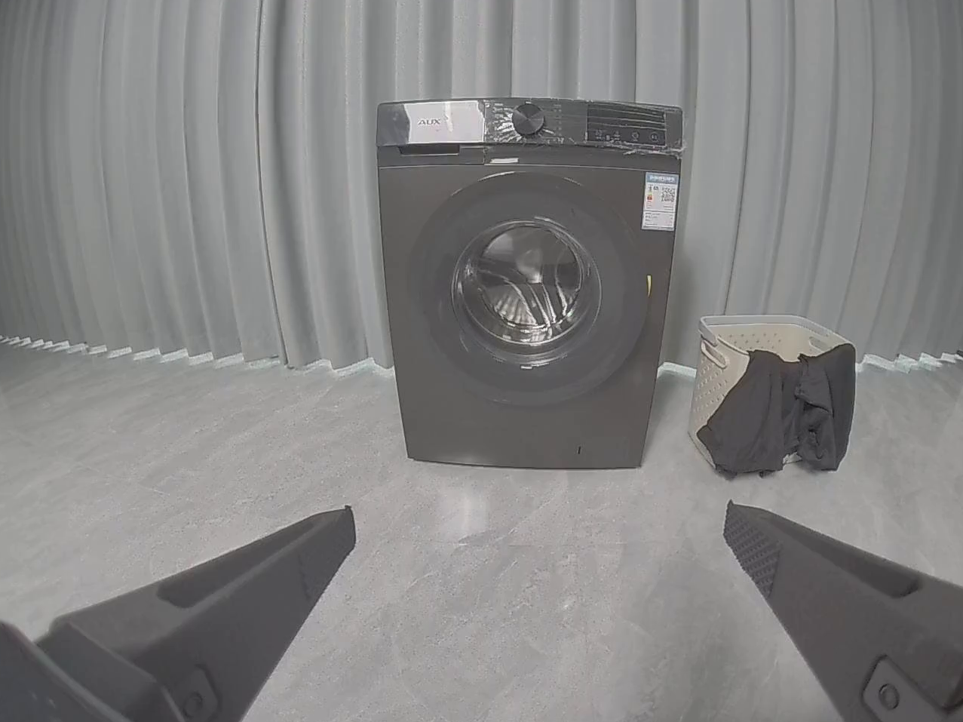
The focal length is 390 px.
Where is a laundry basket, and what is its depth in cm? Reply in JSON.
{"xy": [785, 334], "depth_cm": 105.0}
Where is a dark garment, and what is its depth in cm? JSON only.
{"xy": [785, 407], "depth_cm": 80.0}
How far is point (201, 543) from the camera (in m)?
0.622
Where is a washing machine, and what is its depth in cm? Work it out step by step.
Pixel: (529, 217)
Opposite edges: (385, 283), (669, 283)
Apparent size = 669 - 385 = 284 px
Actual size ≈ 58.7 cm
Distance = focal length × actual size / apparent size = 390 × 58.7 / 284 = 80.6 cm
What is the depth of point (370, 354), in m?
1.474
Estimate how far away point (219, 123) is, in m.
1.082
